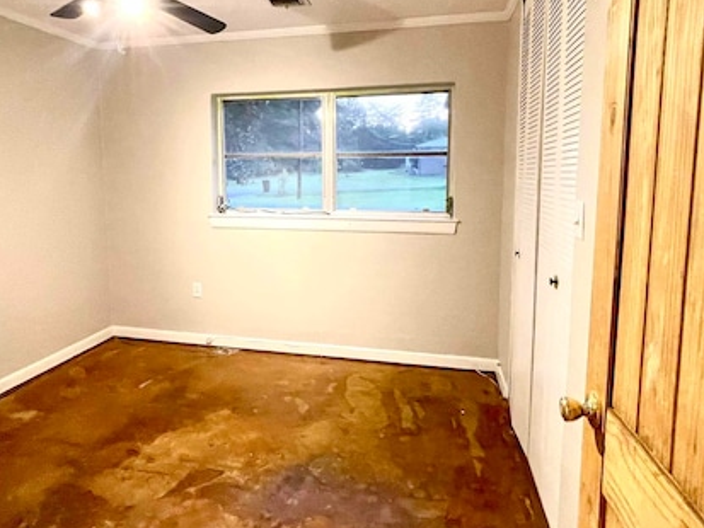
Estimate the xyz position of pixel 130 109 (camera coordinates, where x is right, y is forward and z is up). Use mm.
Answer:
(-1768, 3532, 1242)

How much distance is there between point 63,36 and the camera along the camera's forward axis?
3.14 meters

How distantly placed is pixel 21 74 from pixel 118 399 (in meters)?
2.21

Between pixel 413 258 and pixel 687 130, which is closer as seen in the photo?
pixel 687 130

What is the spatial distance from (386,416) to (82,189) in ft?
9.18

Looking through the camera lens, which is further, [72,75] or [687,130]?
[72,75]

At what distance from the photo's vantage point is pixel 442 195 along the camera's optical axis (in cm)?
329

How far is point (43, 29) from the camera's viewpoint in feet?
9.78

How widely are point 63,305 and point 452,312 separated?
2849 mm

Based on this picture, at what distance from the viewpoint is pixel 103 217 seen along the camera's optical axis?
12.3 ft

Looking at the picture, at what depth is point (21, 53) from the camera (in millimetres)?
2853

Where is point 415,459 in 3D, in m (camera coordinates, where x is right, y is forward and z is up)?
(0.31, 2.39, -0.94)

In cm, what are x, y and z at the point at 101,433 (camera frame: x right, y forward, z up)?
(-137, 258, -91)

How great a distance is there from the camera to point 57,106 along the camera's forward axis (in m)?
3.16

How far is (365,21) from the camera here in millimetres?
3005

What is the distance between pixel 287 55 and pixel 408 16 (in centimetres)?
91

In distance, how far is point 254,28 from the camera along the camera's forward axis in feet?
10.4

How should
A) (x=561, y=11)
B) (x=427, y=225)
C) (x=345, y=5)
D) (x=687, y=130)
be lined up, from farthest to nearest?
1. (x=427, y=225)
2. (x=345, y=5)
3. (x=561, y=11)
4. (x=687, y=130)

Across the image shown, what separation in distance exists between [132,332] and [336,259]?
1.90 m

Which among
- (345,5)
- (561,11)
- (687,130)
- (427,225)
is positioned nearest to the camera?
(687,130)

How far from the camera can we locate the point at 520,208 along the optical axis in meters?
2.50

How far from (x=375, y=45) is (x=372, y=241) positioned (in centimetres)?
138

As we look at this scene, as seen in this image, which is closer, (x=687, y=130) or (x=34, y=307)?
(x=687, y=130)
